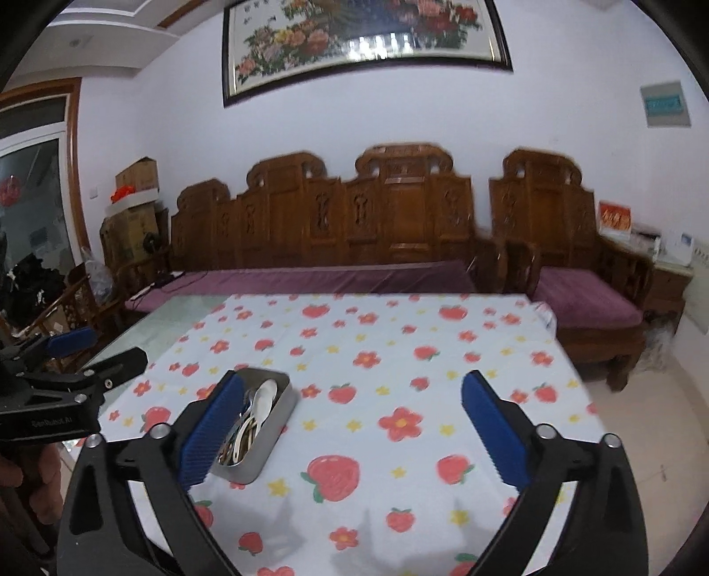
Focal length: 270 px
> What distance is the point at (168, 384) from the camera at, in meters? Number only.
0.51
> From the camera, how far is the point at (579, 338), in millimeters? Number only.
751
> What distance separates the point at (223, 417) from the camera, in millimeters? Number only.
88
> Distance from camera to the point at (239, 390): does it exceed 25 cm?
no
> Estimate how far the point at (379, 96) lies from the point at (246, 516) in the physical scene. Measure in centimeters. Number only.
171
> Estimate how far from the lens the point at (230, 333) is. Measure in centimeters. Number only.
71
